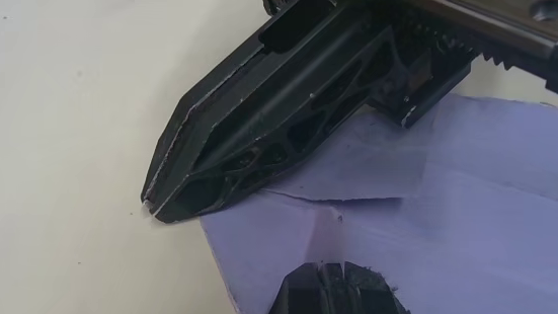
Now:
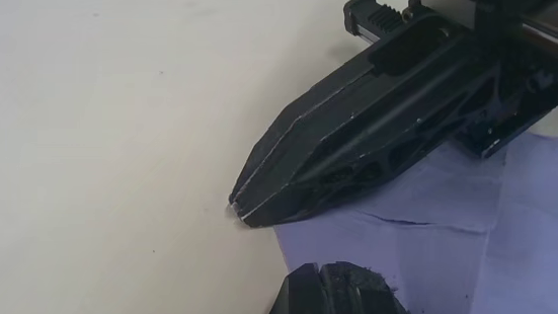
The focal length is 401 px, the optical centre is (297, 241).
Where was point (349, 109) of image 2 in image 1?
[237, 91]
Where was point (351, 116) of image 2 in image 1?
[239, 98]
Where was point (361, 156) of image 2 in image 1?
[253, 138]
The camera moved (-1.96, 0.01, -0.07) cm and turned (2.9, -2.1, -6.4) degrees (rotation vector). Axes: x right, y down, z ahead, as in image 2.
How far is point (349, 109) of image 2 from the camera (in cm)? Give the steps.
Same point in image 1: (237, 91)
Lens distortion: small
Corrected for the turn = (237, 91) rotated by (-2.9, 2.1, 6.4) degrees = (268, 109)
Parallax in x = 268 - 349 = -81 px
Pixels from centre = 268 - 297 = -29 px
Depth = (focal length * move right - pixels from centre * move ahead) / parallax = (401 * (-1.96) - (-29) * (-0.07)) / (-81) = (-785.96 - 2.03) / (-81) = -787.99 / (-81) = 9.7 cm
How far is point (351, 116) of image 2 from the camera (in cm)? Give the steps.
Same point in image 1: (239, 98)
Lens distortion: small
Corrected for the turn = (239, 98) rotated by (-2.9, 2.1, 6.4) degrees = (270, 116)
Parallax in x = 270 - 351 = -81 px
Pixels from centre = 270 - 297 = -27 px
Depth = (focal length * move right - pixels from centre * move ahead) / parallax = (401 * (-1.96) - (-27) * (-0.07)) / (-81) = (-785.96 - 1.89) / (-81) = -787.85 / (-81) = 9.7 cm
